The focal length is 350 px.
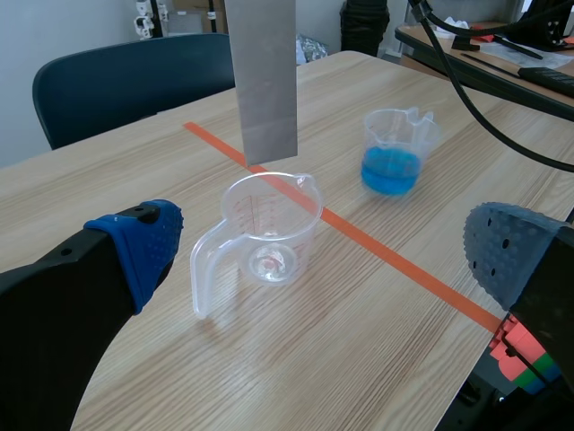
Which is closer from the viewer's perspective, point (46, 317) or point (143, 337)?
point (46, 317)

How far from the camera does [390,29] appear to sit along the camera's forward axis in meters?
2.74

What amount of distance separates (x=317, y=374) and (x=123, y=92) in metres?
0.62

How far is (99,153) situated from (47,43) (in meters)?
1.58

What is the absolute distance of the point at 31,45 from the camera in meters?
1.60

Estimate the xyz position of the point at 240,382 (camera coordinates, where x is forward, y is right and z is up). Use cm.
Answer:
(29.2, -4.1, -13.3)

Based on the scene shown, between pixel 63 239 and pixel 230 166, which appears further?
pixel 230 166

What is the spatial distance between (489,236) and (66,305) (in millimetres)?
106

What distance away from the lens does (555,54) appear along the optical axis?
0.90 metres

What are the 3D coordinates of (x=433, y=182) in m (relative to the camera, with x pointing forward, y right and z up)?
(0.505, 0.206, 0.056)

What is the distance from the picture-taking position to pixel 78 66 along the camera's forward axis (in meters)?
0.60

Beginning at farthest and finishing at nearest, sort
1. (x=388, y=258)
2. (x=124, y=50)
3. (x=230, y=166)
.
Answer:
(x=124, y=50)
(x=230, y=166)
(x=388, y=258)

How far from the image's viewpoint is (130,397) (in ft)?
0.92

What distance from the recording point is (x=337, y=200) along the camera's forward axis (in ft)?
1.54

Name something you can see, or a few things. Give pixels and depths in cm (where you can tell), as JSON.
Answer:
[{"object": "plate", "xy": [262, 82]}, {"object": "dark blue chair", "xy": [117, 82], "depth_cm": 64.9}]

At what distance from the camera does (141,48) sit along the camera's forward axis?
0.67 m

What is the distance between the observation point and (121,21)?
5.987ft

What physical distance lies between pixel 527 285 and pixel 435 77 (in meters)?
0.84
